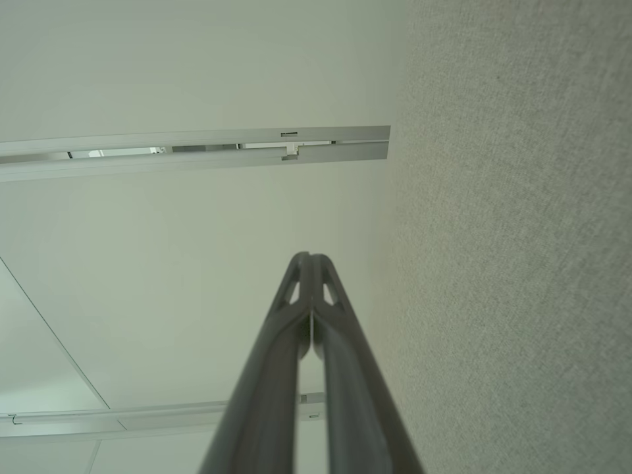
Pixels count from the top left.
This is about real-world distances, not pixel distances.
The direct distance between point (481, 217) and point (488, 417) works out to 0.132 m.
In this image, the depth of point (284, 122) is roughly 0.683 m.
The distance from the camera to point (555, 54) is 0.149 m.
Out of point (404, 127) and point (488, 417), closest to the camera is point (488, 417).
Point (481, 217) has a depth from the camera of 0.212 m.
